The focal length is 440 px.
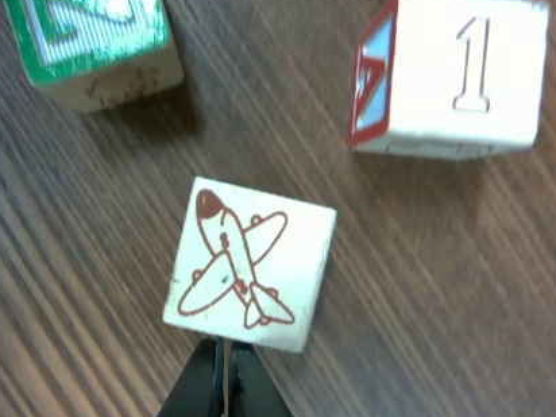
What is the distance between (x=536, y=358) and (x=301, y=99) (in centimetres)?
9.5

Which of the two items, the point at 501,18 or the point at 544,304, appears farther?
the point at 544,304

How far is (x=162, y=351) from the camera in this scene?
0.115 m

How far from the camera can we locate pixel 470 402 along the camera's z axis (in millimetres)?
126

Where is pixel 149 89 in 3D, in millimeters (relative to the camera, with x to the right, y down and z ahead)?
(-33, -30, 107)

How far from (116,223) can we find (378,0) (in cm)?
9.2

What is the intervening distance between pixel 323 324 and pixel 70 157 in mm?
81

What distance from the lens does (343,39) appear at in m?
0.118

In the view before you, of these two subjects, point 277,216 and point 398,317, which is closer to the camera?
point 277,216

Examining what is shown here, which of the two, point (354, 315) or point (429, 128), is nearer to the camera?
point (429, 128)

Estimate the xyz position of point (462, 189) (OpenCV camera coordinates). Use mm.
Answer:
(49, -5, 124)

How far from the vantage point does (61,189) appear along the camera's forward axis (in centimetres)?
11.0

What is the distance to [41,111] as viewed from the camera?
4.29 inches

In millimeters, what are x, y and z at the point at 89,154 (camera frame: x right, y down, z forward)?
(-50, -14, 111)

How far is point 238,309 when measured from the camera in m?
0.093

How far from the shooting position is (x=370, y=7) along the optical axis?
119 mm

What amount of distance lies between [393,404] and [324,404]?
19mm

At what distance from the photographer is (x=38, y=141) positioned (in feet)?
0.359

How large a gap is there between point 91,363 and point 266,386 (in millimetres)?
65

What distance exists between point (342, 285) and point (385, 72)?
5.6 centimetres

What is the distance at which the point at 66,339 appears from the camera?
112 millimetres
